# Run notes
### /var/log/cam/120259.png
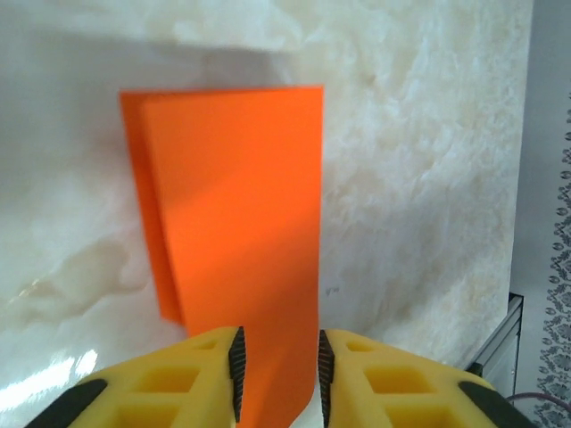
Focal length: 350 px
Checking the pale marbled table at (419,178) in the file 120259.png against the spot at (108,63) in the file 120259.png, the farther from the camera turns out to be the pale marbled table at (419,178) in the file 120259.png.
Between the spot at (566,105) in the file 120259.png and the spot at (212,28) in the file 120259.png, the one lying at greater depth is the spot at (566,105) in the file 120259.png.
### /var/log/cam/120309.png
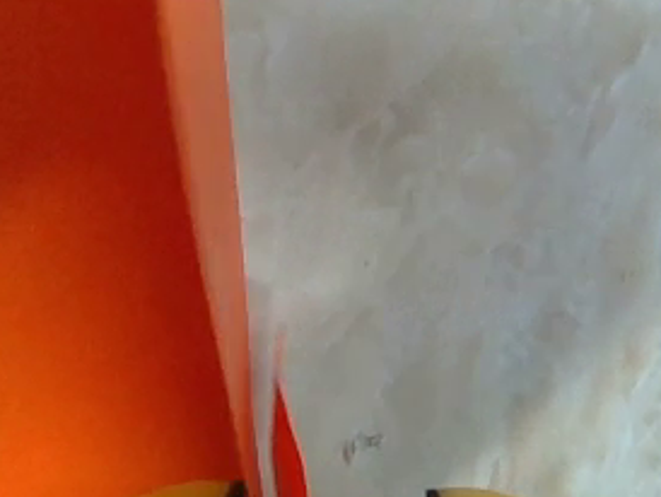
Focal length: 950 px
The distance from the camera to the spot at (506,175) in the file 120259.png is 48.3 centimetres.
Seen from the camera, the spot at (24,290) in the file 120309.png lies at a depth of 13.0 centimetres.
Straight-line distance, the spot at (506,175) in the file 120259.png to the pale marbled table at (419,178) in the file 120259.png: 25.1 centimetres.
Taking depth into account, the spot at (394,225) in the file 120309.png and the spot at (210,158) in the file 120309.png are 6.3 centimetres apart.
